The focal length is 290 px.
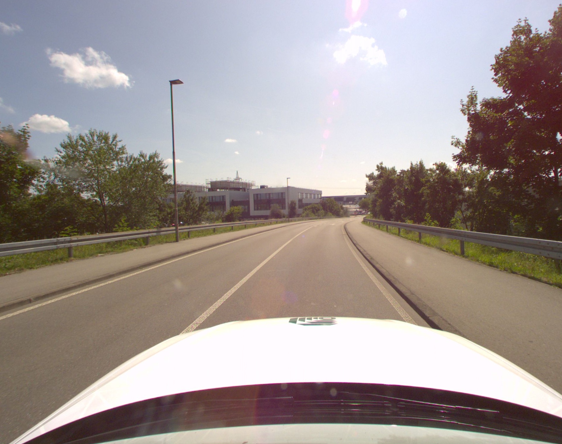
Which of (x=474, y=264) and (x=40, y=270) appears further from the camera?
(x=40, y=270)

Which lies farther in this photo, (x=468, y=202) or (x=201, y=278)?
(x=468, y=202)

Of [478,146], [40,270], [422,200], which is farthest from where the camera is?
[422,200]

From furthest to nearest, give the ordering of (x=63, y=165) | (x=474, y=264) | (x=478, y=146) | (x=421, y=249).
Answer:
(x=63, y=165)
(x=478, y=146)
(x=421, y=249)
(x=474, y=264)

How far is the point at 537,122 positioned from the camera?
9515mm

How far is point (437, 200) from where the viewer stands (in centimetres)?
2008

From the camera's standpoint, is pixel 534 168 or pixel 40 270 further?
pixel 534 168

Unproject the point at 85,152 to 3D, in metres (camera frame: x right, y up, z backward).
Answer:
(-9.68, 3.48, -15.28)

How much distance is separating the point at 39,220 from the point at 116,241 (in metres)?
5.35

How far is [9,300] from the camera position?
17.7 feet

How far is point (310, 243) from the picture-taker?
14.5 m

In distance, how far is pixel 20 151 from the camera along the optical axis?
12824 mm

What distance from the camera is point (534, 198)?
35.8 feet

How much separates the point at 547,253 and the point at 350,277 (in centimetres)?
376

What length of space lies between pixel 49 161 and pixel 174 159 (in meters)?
4.91

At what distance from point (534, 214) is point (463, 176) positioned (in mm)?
11531

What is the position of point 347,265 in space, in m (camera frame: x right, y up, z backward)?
(1.95, -1.21, -8.11)

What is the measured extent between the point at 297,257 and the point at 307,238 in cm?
739

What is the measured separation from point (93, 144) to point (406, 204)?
2210 cm

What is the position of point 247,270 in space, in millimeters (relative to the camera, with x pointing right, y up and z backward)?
(-844, -1252, -7801)

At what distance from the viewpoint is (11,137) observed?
1307 cm

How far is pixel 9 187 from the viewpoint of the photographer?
12798 mm

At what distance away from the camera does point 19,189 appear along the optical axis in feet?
45.0
